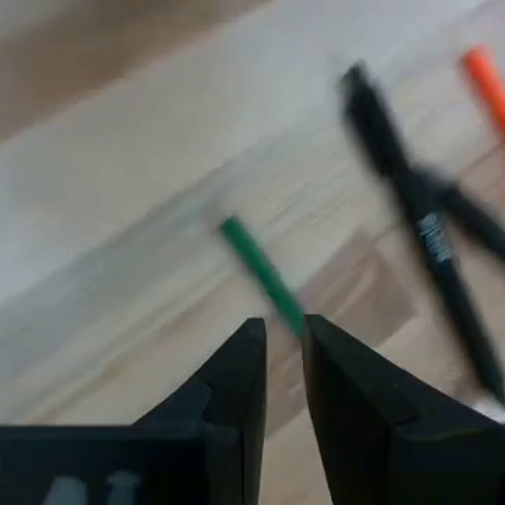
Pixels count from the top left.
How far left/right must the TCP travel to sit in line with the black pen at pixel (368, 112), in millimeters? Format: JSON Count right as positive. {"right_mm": 38}
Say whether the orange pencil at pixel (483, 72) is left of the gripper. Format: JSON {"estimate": false}
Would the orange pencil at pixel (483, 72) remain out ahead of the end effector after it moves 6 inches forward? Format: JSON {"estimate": false}
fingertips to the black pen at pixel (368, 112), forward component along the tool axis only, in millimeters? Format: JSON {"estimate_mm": 84}
